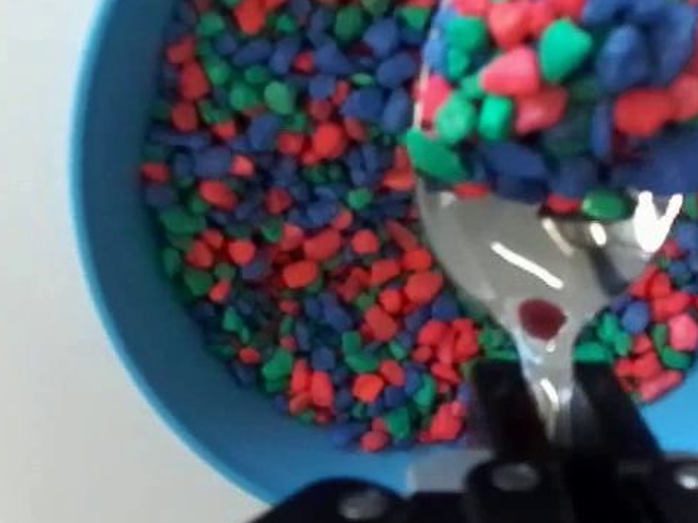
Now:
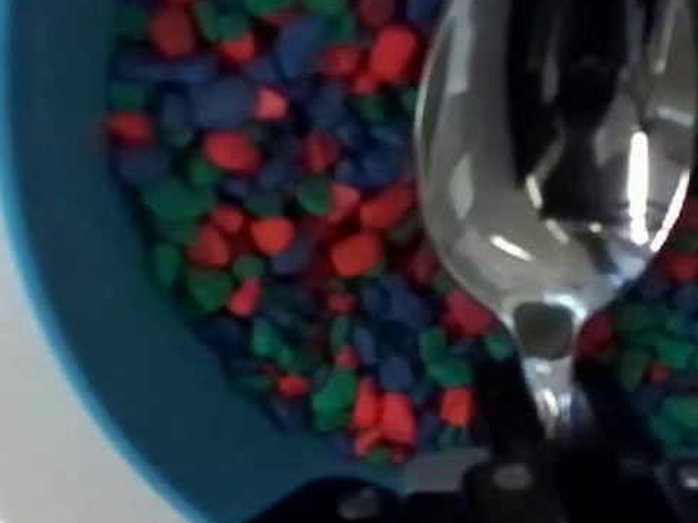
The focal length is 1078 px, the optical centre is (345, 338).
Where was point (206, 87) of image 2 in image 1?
[203, 151]
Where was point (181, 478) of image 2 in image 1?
[164, 396]
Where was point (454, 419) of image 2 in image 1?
[363, 396]
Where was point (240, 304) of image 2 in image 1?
[217, 294]
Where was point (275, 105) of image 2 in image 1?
[246, 166]
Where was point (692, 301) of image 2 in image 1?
hidden
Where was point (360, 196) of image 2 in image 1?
[304, 233]
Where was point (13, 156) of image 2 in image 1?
[81, 174]
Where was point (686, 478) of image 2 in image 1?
on the gripper
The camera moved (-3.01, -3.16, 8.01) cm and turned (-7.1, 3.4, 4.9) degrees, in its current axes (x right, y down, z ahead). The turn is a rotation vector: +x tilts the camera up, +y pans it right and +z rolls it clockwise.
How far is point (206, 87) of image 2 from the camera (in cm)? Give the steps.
Same point in image 1: (203, 151)
Lens distortion: small
Without the rotation = (203, 151) rotated by (7.1, -3.4, -4.9) degrees = (110, 23)
Shift in x = 110 − 206 = -96 px
Pixels from centre = 110 − 345 = -235 px
Depth = (focal length × move right − pixels from centre × move ahead) / shift = (1078 × (-3.01) − (-235) × 8.01) / (-96) = (-3244.78 − (-1882.35)) / (-96) = -1362.43 / (-96) = 14.2 cm
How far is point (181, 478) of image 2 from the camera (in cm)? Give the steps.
Same point in image 1: (164, 396)
Lens distortion: small
Without the rotation = (164, 396) rotated by (7.1, -3.4, -4.9) degrees = (97, 280)
Shift in y = 280 − 478 = -198 px
Pixels from centre = 280 − 338 = -58 px
Depth = (focal length × move down − pixels from centre × move ahead) / shift = (1078 × (-3.16) − (-58) × 8.01) / (-198) = (-3406.48 − (-464.58)) / (-198) = -2941.9 / (-198) = 14.9 cm
